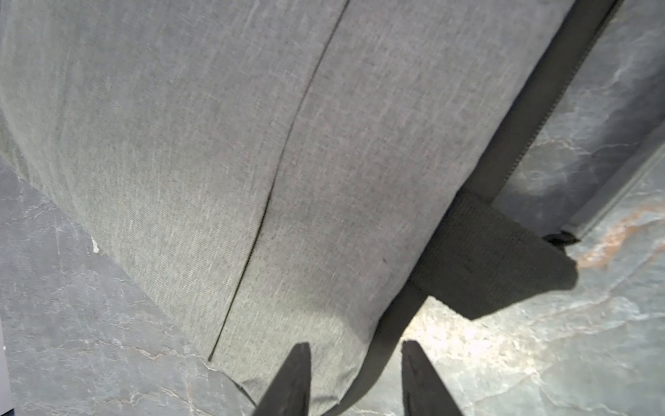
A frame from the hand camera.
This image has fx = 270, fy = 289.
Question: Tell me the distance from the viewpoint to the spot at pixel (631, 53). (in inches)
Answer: About 3.7 inches from the camera.

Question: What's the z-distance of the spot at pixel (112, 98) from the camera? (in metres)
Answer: Around 0.134 metres.

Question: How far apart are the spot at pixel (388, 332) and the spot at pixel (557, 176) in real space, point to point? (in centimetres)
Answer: Around 9.5 centimetres.

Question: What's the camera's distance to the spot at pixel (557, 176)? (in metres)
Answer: 0.108 metres, roughly.

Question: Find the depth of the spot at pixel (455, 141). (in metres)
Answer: 0.085 metres or so.

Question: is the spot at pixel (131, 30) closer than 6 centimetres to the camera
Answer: no

